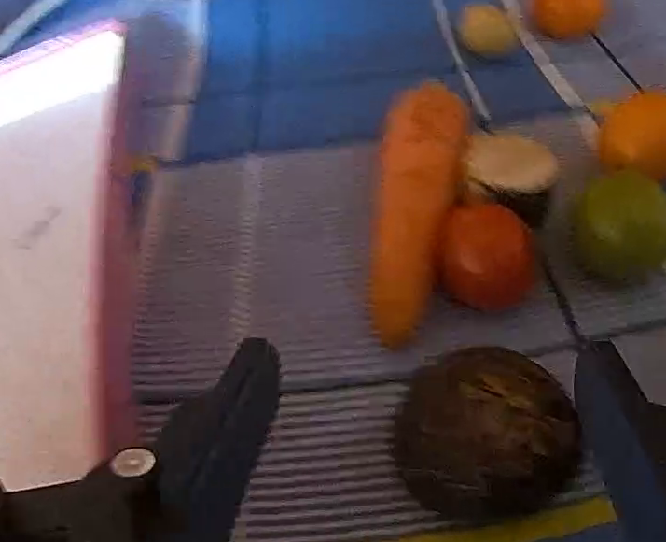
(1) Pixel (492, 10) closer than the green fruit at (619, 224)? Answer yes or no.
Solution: No.
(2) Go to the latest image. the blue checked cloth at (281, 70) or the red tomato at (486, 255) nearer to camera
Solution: red tomato
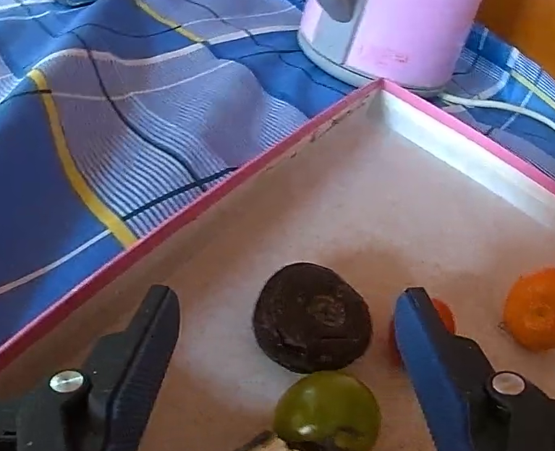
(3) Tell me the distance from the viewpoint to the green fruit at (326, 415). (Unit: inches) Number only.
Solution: 4.7
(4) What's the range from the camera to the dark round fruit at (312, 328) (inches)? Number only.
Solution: 5.8
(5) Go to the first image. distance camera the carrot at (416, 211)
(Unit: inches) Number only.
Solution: 6.3
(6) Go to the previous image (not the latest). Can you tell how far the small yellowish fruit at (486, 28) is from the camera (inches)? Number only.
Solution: 9.6
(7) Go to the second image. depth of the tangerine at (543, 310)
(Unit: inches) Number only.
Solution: 6.9
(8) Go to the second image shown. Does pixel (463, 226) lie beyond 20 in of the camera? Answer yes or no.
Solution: No.
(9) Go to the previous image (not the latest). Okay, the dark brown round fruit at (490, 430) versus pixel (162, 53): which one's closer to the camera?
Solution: dark brown round fruit at (490, 430)
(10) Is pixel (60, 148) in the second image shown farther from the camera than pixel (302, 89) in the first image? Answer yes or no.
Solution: No.
